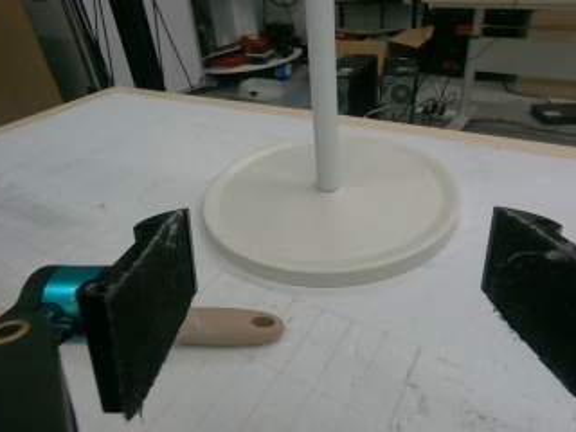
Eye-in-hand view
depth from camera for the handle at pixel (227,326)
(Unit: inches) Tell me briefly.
About 8.4 in.
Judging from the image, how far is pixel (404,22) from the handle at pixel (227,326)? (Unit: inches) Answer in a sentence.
That's roughly 130.4 in.
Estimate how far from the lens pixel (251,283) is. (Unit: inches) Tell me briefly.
Maybe 10.1 in.
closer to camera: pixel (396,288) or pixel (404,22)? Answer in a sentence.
Pixel (396,288) is nearer the lens.
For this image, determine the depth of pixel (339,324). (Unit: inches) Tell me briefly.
8.7 in.
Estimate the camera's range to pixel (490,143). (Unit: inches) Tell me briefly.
About 15.5 in from the camera.
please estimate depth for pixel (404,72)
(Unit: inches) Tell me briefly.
About 66.2 in from the camera.
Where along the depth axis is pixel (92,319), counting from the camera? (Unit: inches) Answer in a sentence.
That's 2.5 in.
